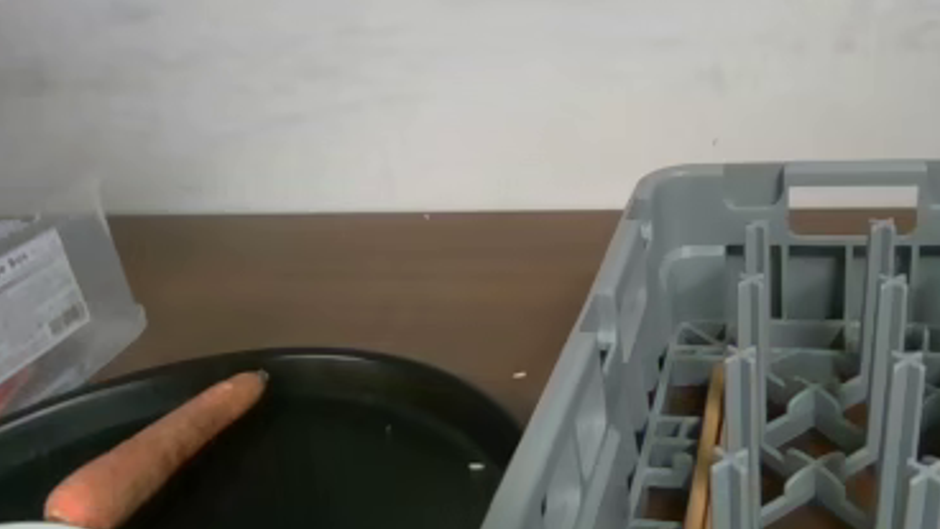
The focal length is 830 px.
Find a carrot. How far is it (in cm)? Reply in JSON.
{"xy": [103, 491], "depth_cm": 35.9}
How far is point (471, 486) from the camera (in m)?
0.374
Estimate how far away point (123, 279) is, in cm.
52.8
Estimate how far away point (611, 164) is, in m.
0.631
